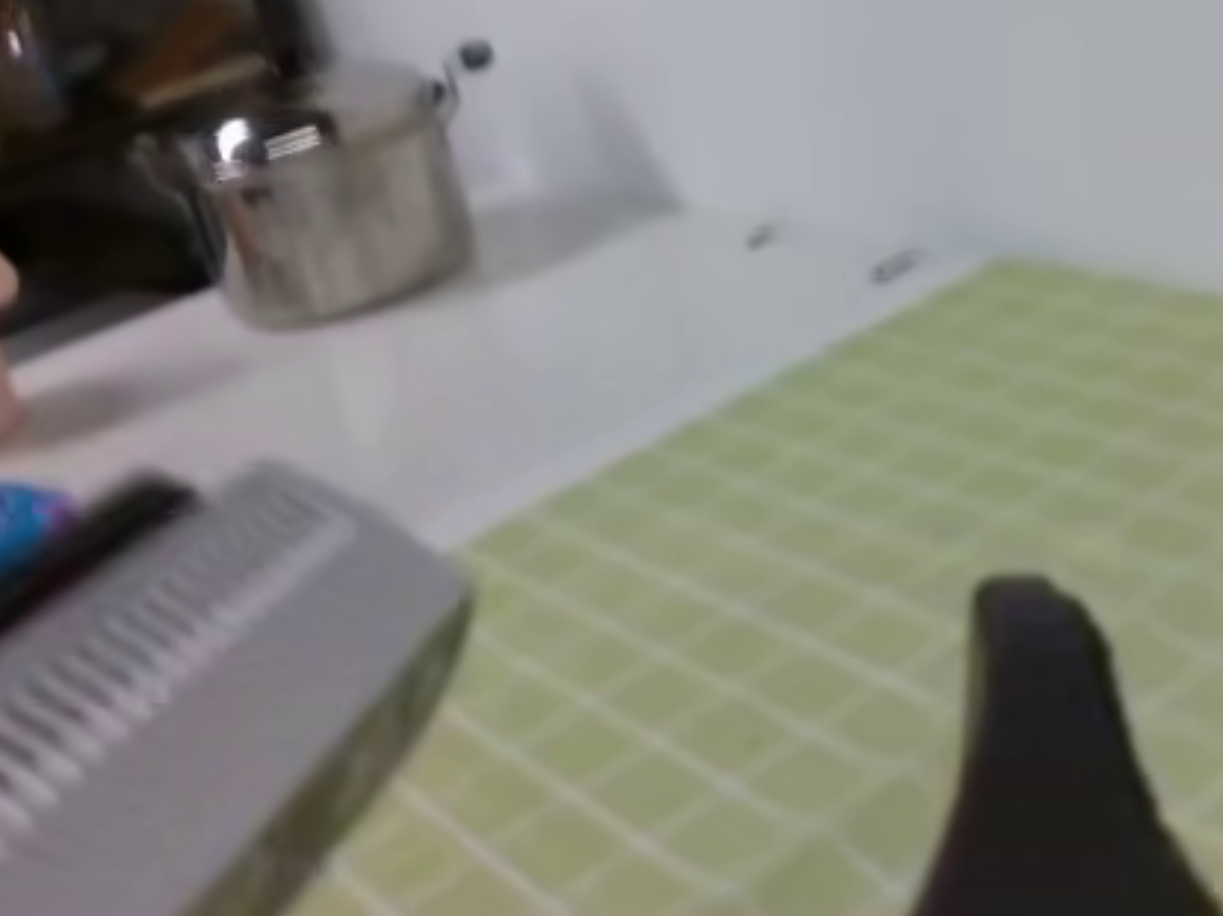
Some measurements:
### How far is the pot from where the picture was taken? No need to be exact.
4 ft

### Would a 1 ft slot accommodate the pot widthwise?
yes

